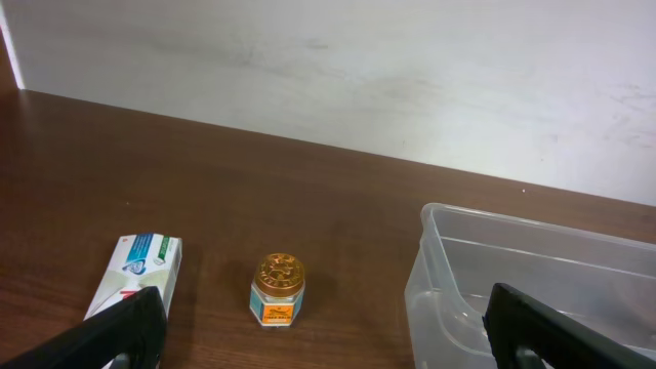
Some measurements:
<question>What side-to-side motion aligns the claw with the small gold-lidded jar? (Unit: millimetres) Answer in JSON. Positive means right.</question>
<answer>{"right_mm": -38}</answer>
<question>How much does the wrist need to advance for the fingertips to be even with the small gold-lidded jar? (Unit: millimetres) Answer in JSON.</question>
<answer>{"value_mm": 126}</answer>
